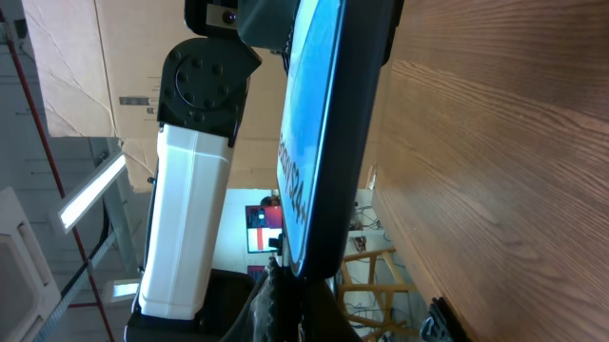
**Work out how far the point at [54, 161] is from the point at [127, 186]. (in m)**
Around 0.737 m.

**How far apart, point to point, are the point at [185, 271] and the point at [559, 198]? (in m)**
Straight line: 0.382 m.

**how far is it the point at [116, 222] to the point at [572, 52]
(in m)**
approx 3.985 m

